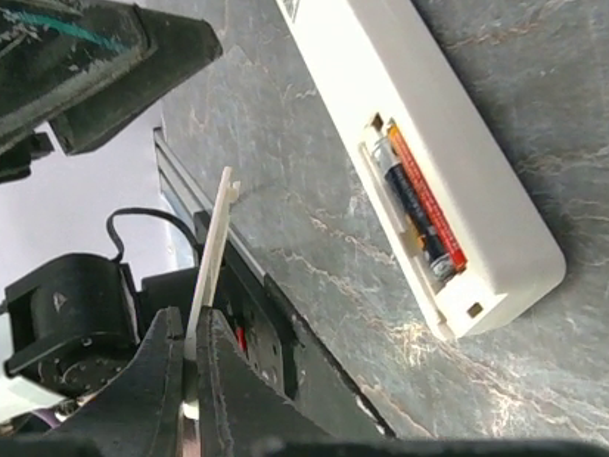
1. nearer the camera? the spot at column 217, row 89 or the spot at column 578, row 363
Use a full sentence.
Comparing the spot at column 217, row 89 and the spot at column 578, row 363, the smaller distance from the camera belongs to the spot at column 578, row 363.
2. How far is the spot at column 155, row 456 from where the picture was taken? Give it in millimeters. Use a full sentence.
The distance from the camera to the spot at column 155, row 456 is 62mm.
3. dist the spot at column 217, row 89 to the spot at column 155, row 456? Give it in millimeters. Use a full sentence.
A string stretched from the spot at column 217, row 89 to the spot at column 155, row 456 would measure 363mm.
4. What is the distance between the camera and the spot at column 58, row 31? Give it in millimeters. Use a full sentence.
The depth of the spot at column 58, row 31 is 170mm.
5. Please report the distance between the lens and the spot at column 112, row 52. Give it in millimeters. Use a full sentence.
From the viewpoint of this photo, the spot at column 112, row 52 is 168mm away.
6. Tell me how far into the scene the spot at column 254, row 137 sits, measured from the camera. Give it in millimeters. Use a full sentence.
In camera coordinates, the spot at column 254, row 137 has a depth of 354mm.
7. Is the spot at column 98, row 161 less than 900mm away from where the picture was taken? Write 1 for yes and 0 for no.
1
